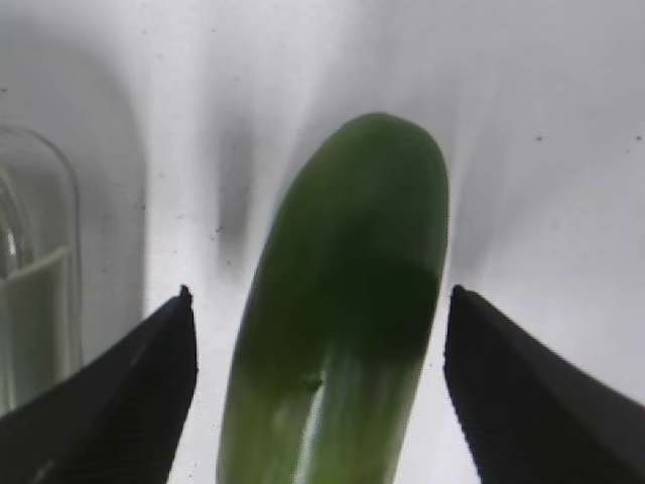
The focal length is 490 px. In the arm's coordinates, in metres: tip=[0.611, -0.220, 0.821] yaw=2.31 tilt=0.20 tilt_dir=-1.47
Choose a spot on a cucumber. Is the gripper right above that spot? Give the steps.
Cucumber: at (338, 323)
Where the gripper would land: (320, 327)
Error right in the picture ≈ 0.005 m
Error up in the picture ≈ 0.004 m
Picture right, in the arm's axes = (cos(yaw), sin(yaw)) = (cos(2.31), sin(2.31)) = (-0.674, 0.739)
Picture up, in the arm's axes = (-sin(yaw), cos(yaw)) = (-0.739, -0.674)
Move = error right * picture right + error up * picture up = 0.005 * (-0.674, 0.739) + 0.004 * (-0.739, -0.674) = (-0.006, 0.001) m
New position = tip + move = (0.611, -0.220) + (-0.006, 0.001) = (0.605, -0.219) m
Distance to move = sqrt((-0.006)^2 + 0.001^2) = 0.006 m
Lined up (within 0.02 m)? 0.006 < 0.02, so yes
